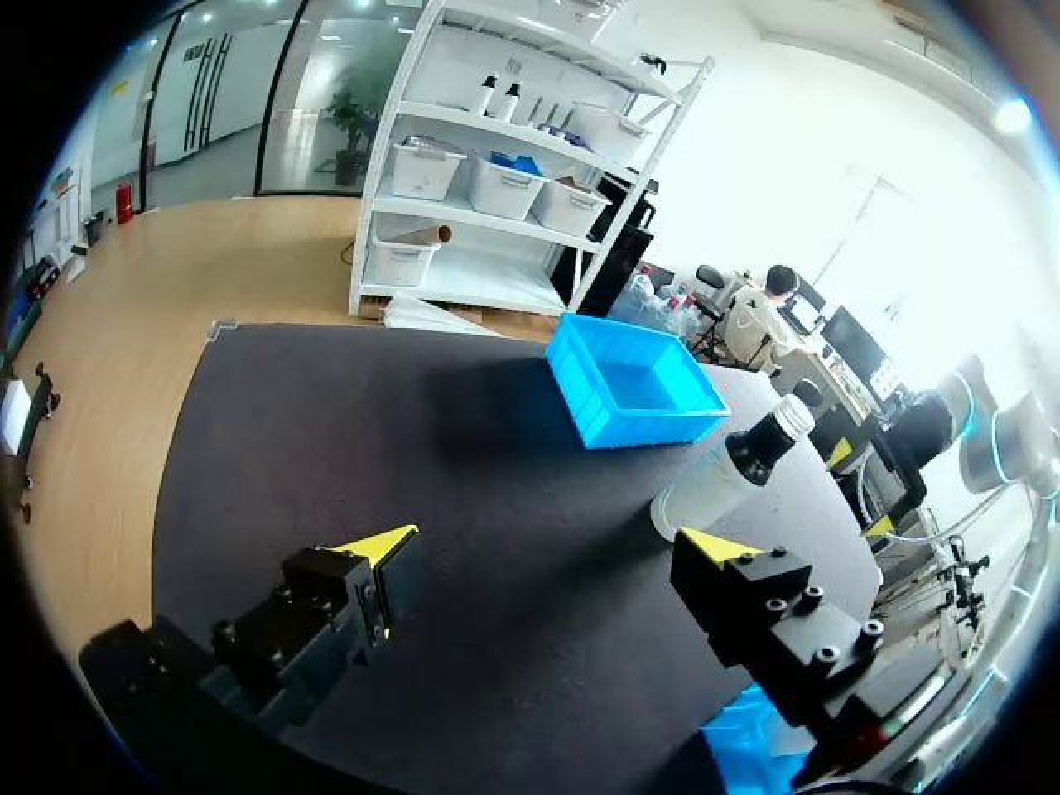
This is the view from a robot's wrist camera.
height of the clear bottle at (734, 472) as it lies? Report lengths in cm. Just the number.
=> 19.4
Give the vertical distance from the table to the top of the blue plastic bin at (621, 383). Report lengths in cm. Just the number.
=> 7.1
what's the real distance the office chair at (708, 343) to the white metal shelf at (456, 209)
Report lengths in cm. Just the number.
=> 182.0
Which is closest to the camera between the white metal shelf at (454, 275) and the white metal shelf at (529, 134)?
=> white metal shelf at (529, 134)
